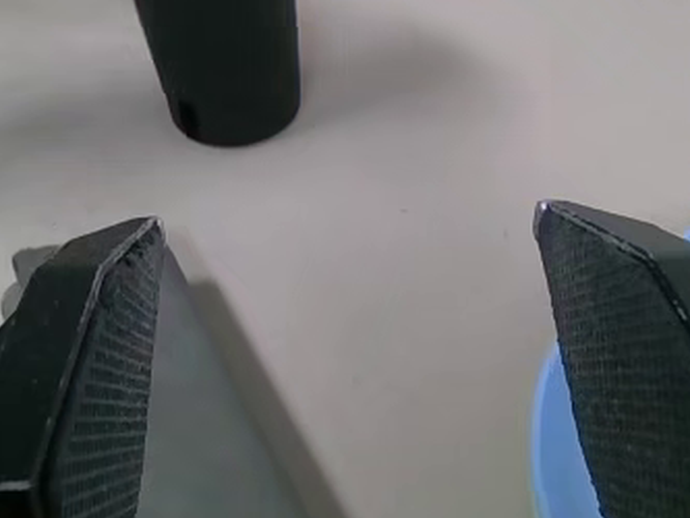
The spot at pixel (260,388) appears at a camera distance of 0.261 metres.
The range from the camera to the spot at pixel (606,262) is 0.088 metres.
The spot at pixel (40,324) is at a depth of 0.071 metres.
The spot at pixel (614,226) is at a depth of 0.090 metres.
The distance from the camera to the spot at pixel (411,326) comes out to 0.276 metres.
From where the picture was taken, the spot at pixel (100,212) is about 0.317 metres away.
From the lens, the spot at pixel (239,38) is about 0.304 metres away.
